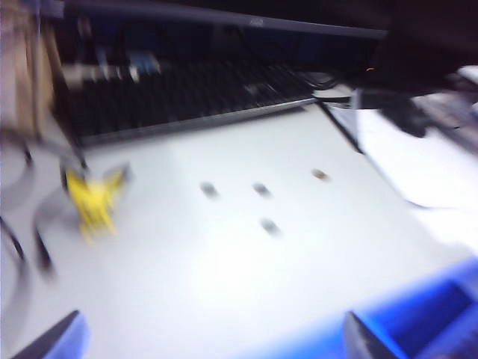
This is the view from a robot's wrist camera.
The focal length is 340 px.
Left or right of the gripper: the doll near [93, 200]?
My answer: left.
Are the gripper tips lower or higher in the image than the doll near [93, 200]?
In the image, the gripper tips appear lower than the doll near [93, 200].
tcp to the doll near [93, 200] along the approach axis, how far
Looks like 205 millimeters.
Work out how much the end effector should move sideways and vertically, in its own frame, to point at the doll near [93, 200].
Move 136 millimeters to the left and 93 millimeters down.
